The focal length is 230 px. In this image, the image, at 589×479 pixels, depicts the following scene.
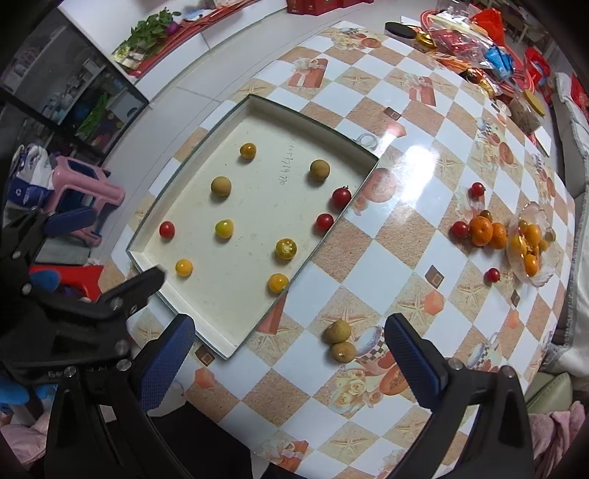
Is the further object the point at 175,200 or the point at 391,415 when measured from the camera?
the point at 175,200

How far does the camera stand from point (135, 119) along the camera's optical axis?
1.016 meters

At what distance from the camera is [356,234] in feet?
0.849

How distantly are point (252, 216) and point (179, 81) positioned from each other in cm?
153.2

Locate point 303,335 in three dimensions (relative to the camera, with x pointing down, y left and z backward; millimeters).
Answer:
(98, -17, -252)

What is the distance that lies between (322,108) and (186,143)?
0.717 feet

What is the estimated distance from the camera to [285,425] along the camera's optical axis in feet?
0.771

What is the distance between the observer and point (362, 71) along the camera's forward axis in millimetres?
292

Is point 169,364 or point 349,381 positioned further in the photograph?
point 349,381

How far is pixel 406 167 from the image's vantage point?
0.854 feet

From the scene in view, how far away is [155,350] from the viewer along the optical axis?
73 mm

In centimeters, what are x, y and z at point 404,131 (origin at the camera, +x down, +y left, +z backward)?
(-17.6, -16.9, -26.8)

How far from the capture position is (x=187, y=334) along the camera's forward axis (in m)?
0.097

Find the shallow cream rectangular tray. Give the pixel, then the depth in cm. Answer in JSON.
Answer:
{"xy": [147, 254], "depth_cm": 29.0}

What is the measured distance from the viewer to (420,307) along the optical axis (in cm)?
23.6

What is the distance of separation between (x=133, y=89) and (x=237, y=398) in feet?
5.152

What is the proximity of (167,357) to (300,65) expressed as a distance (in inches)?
17.49

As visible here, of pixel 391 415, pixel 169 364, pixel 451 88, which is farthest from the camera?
pixel 451 88
